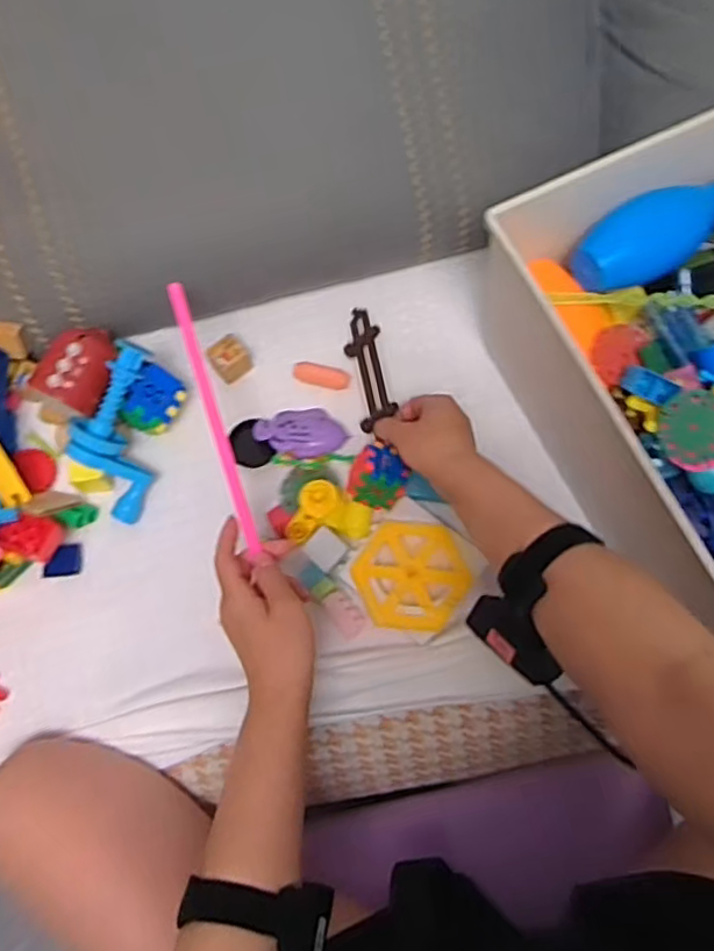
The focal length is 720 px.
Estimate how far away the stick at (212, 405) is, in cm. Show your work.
Opposite edges: (173, 282), (257, 556)
Actual size: about 22.6 cm
Apparent size = sqrt((257 - 173)^2 + (556 - 282)^2) = 287 px
Distance = focal length * actual size / apparent size = 720 * 22.6 / 287 = 56.7 cm
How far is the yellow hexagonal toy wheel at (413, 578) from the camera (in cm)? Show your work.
Opposite edges: (351, 577), (475, 577)
Actual size: about 10.5 cm
Apparent size = 475 - 351 = 124 px
Distance = focal length * actual size / apparent size = 720 * 10.5 / 124 = 61.0 cm
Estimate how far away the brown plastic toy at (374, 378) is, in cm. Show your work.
Opposite edges: (355, 308), (379, 420)
Actual size: about 10.5 cm
Apparent size = sqrt((379 - 355)^2 + (420 - 308)^2) = 115 px
Distance = focal length * actual size / apparent size = 720 * 10.5 / 115 = 65.7 cm
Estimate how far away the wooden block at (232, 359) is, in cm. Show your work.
Opposite edges: (217, 341), (243, 376)
Actual size: about 4.2 cm
Apparent size = sqrt((243 - 217)^2 + (376 - 341)^2) = 44 px
Distance = focal length * actual size / apparent size = 720 * 4.2 / 44 = 68.7 cm
